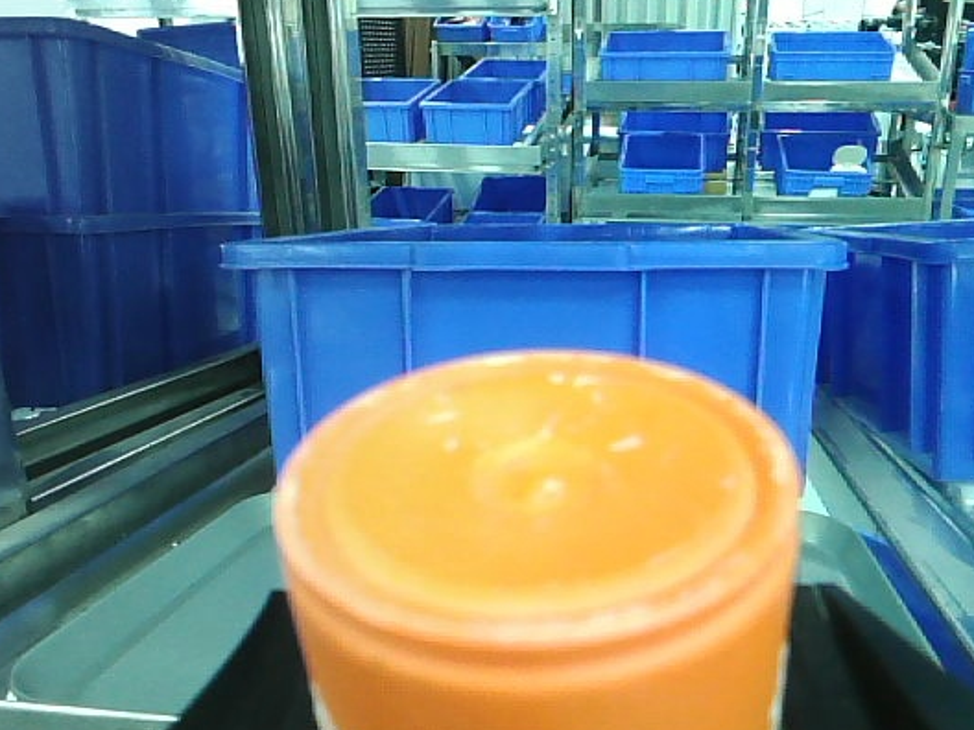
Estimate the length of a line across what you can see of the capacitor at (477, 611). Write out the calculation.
Real size ≈ 4.2 cm
Edge pixels: (292, 611), (792, 611)
Size in pixels = 792 − 292 = 500 px
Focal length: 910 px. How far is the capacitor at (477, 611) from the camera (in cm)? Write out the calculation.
Depth = focal length × real size ÷ size in pixels = 910 × 4.2 ÷ 500 = 7.6 cm
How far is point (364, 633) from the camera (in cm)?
6.9
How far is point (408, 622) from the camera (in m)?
0.067
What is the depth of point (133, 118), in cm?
87.4
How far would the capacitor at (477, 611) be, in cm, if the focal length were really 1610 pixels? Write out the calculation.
Depth = focal length × real size ÷ size in pixels = 1610 × 4.2 ÷ 500 = 13.5 cm
